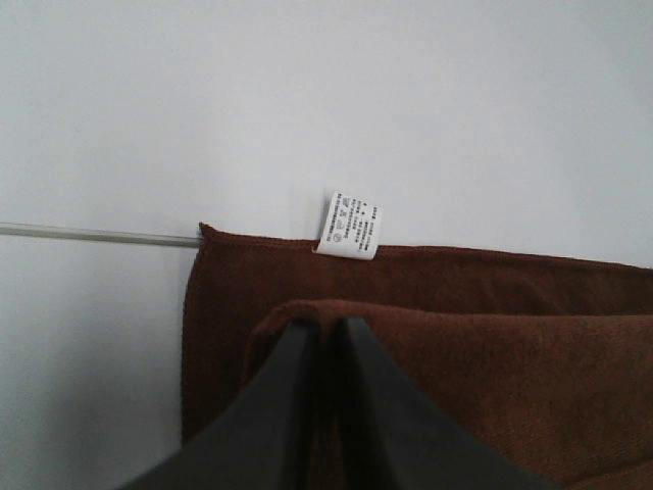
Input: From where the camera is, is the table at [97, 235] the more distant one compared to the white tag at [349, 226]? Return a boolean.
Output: False
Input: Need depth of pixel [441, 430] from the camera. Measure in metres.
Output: Approx. 0.074 metres.
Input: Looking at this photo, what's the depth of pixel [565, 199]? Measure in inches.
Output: Approx. 12.5 inches.
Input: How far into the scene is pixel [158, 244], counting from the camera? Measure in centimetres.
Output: Approx. 19.6 centimetres.
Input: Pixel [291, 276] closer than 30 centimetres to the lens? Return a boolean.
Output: True
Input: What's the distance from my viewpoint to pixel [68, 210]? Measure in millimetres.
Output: Approx. 186 millimetres.
